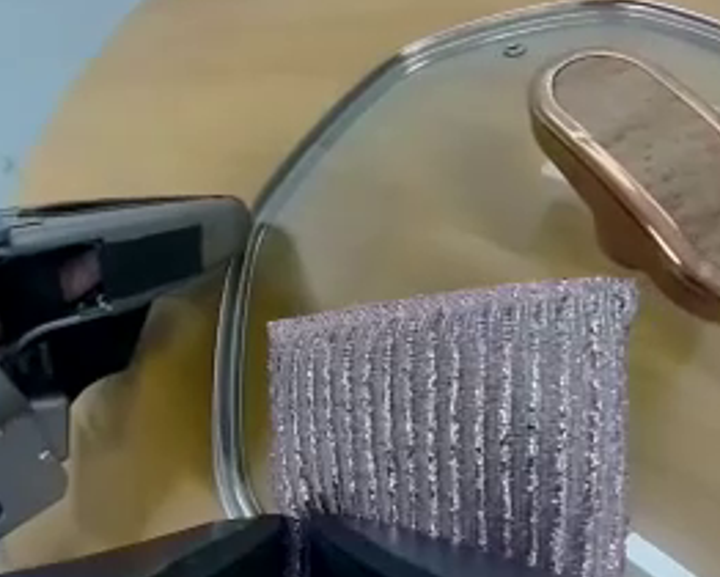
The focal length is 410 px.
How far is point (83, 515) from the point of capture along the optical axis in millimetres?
163

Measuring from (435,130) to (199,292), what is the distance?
0.450 ft

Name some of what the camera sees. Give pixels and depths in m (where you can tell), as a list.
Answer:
- silvery mesh scrub cloth (457,419)
- handle (669,182): 0.073 m

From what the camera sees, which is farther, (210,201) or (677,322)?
(210,201)

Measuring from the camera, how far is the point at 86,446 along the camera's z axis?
0.590 ft

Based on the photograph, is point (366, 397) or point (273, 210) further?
point (273, 210)

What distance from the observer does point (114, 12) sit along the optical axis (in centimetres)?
147.0

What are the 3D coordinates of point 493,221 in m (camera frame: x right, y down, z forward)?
(0.052, -0.026, 0.160)

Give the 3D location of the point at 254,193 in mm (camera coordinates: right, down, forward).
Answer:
(-55, -51, 212)

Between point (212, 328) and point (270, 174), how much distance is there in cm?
8.9

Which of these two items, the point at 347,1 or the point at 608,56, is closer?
the point at 608,56

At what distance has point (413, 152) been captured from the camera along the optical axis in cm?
18.6

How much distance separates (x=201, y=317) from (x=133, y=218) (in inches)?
2.94

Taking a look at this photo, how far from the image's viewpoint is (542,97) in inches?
3.62

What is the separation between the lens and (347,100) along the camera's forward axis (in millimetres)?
205

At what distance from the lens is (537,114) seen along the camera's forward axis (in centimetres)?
9.3

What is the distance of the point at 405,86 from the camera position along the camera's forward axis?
0.675 ft

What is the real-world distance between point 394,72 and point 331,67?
0.053 m
